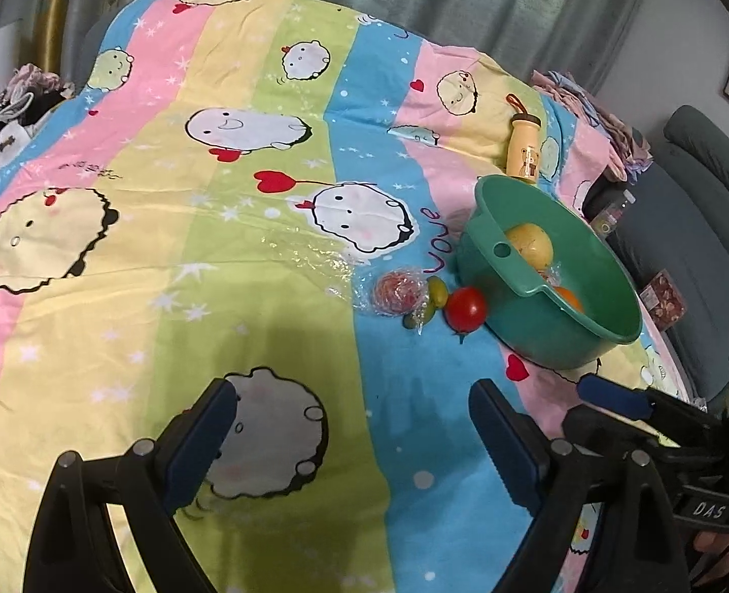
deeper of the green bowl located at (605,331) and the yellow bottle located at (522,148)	yellow bottle
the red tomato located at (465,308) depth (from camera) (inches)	8.4
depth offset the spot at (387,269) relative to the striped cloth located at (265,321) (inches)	2.4
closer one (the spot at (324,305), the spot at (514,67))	spot at (324,305)
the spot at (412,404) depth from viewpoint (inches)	7.0
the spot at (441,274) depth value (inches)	10.3
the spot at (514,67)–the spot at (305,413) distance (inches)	51.4
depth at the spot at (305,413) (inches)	6.0
